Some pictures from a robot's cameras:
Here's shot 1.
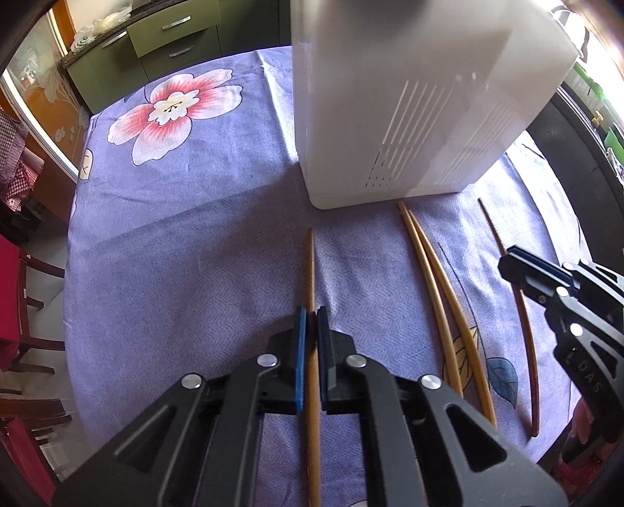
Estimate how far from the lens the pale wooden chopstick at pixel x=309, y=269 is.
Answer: approximately 13.6 cm
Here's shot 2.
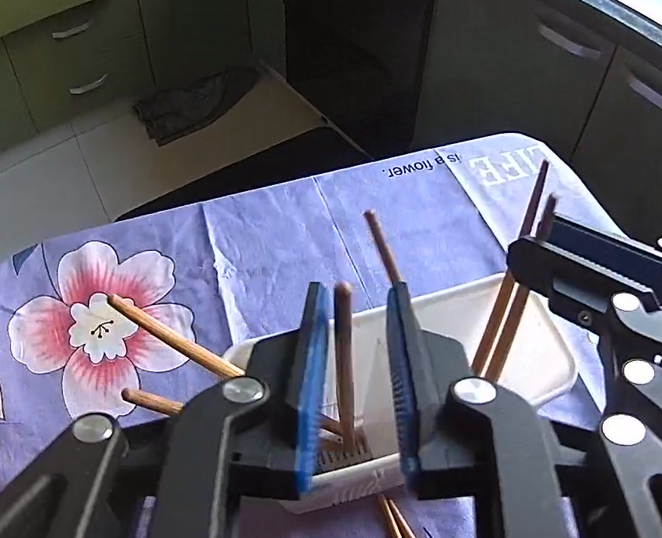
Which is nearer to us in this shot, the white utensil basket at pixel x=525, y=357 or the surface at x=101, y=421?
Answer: the surface at x=101, y=421
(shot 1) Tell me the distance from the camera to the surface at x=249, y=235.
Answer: approximately 14.3 cm
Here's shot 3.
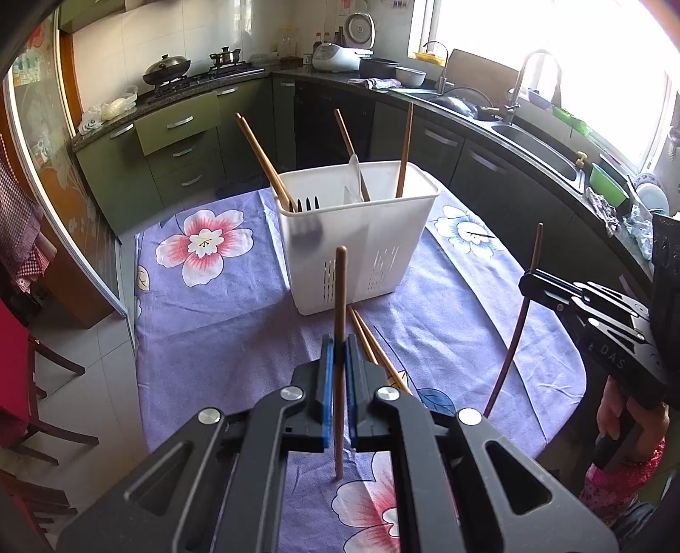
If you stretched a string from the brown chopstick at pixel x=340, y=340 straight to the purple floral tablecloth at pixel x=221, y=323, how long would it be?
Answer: approximately 22.2 cm
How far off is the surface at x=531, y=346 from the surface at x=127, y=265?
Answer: approximately 182.2 cm
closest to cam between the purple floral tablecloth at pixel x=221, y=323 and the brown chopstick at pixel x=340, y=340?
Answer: the brown chopstick
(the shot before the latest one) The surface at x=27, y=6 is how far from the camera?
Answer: approximately 99.2 cm
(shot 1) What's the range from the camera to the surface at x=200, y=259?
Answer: approximately 13.6 cm
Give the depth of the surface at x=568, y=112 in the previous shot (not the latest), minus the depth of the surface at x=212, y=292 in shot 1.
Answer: 60.5 cm
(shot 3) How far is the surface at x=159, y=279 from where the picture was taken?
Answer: approximately 32.4 cm
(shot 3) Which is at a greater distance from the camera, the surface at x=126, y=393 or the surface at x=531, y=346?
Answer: the surface at x=126, y=393
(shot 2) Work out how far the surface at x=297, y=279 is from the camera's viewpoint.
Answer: approximately 39.8 cm
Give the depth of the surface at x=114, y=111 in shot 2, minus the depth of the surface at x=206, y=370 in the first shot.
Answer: 145.7 cm
